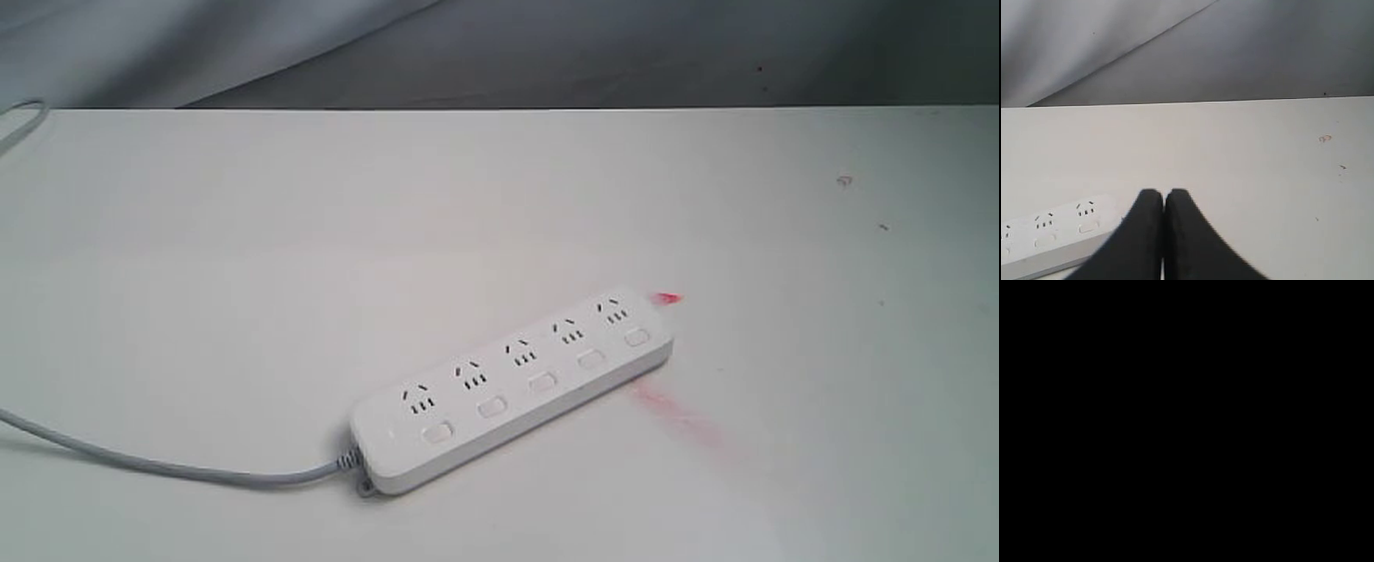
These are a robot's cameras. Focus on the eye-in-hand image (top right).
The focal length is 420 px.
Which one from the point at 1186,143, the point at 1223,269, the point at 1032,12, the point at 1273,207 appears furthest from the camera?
the point at 1032,12

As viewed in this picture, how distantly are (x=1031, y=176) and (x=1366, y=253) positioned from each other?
0.403 m

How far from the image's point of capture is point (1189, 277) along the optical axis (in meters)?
0.073

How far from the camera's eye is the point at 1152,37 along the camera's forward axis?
92.8 centimetres

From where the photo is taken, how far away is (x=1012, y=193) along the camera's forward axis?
52.5cm

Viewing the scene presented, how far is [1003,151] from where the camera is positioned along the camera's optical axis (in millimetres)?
635

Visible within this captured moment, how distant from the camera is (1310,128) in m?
0.591

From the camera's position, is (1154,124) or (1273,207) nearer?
(1273,207)

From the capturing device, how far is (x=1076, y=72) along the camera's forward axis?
1005 mm

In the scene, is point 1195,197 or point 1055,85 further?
point 1055,85

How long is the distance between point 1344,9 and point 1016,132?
2.156 feet

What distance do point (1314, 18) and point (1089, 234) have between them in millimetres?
670

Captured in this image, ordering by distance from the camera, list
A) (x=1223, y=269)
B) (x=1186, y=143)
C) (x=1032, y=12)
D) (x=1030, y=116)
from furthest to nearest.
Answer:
(x=1032, y=12), (x=1030, y=116), (x=1186, y=143), (x=1223, y=269)

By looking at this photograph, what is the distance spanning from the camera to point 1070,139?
649 mm

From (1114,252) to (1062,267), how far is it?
344 millimetres

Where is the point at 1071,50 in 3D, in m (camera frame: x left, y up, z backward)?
(0.271, 0.211, -0.977)

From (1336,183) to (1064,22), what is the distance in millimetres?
715

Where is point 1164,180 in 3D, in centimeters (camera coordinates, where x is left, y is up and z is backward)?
(2.8, -4.9, -51.6)

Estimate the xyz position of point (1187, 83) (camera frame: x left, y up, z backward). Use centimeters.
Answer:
(0.0, 12.9, -97.4)

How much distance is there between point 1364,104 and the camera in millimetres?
639

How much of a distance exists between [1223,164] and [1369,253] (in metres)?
0.199

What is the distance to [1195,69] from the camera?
3.128ft

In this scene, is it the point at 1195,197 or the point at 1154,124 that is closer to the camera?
the point at 1195,197
